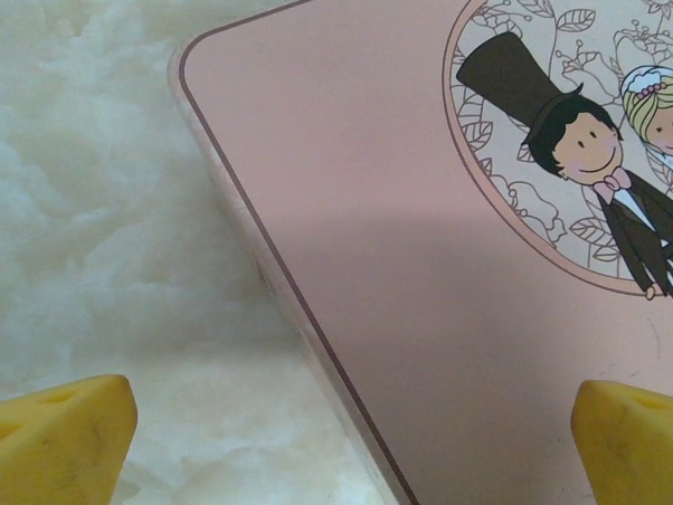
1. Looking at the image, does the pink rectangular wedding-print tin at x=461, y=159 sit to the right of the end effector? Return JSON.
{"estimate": true}
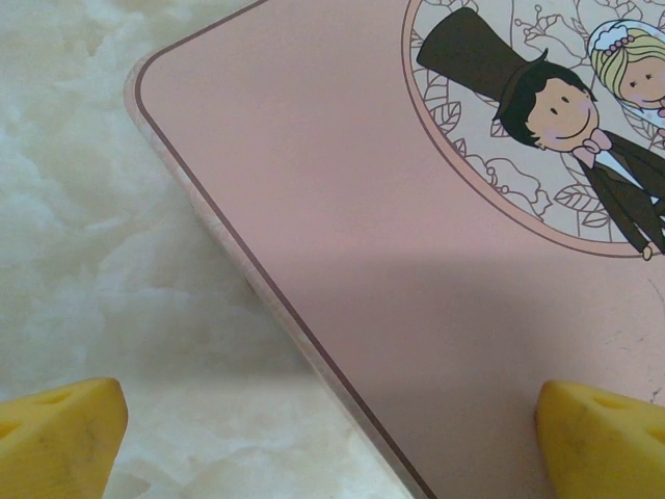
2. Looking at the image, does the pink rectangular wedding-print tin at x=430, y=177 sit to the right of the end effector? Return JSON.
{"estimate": true}
